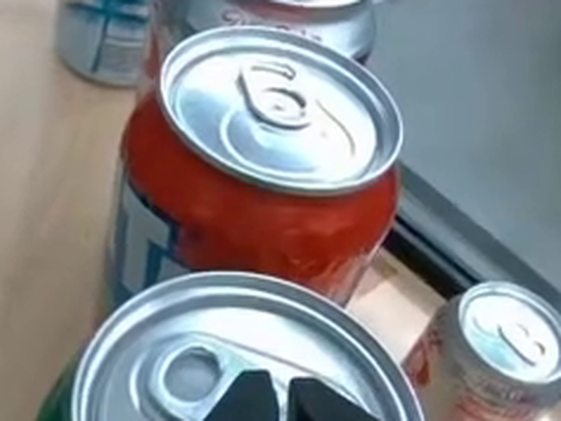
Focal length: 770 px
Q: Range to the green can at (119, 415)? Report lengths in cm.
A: Looks like 11.5 cm.
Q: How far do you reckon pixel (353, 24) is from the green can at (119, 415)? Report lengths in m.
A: I'd say 0.133 m.
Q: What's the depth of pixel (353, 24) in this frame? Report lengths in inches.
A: Close to 8.3 in.
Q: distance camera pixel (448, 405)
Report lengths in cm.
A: Approximately 34.7 cm.
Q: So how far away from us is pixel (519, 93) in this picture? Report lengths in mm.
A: It's 2380 mm away.
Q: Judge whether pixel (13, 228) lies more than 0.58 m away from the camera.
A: no
